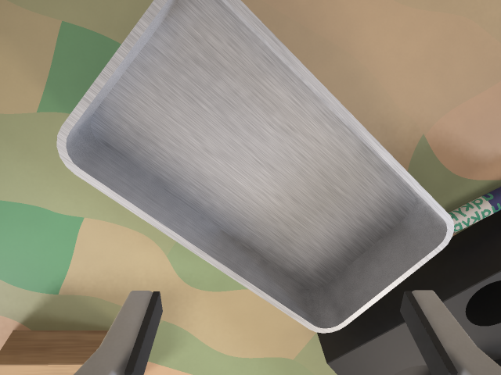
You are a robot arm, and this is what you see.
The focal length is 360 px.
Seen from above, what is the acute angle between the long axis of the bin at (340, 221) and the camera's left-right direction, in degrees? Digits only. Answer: 43
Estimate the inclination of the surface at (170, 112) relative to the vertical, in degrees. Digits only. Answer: 90
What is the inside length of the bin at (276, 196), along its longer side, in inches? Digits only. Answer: 8
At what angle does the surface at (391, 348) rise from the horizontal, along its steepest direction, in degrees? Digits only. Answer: 0
